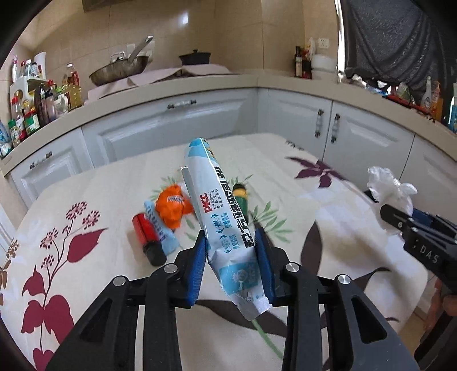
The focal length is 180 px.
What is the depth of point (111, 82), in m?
0.52
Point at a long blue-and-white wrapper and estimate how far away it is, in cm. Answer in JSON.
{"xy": [232, 258], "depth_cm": 10.2}
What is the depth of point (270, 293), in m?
0.07
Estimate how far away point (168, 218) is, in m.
0.19
